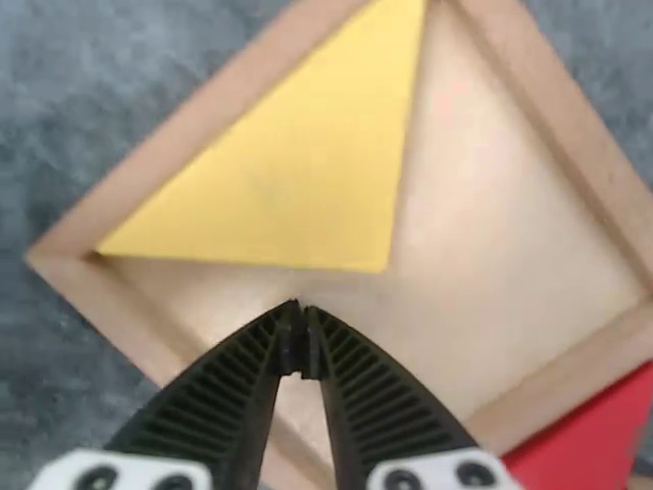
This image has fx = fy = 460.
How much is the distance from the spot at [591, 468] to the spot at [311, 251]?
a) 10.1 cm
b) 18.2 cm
a) 10.1 cm
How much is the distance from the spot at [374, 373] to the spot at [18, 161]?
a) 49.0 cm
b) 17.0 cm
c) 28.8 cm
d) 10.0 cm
d) 10.0 cm
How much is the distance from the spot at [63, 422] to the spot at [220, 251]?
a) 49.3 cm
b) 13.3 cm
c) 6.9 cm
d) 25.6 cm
c) 6.9 cm
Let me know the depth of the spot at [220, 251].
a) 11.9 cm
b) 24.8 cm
a) 11.9 cm
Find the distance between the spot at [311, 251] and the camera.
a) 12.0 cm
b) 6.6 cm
a) 12.0 cm
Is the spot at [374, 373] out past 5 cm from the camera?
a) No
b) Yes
b) Yes
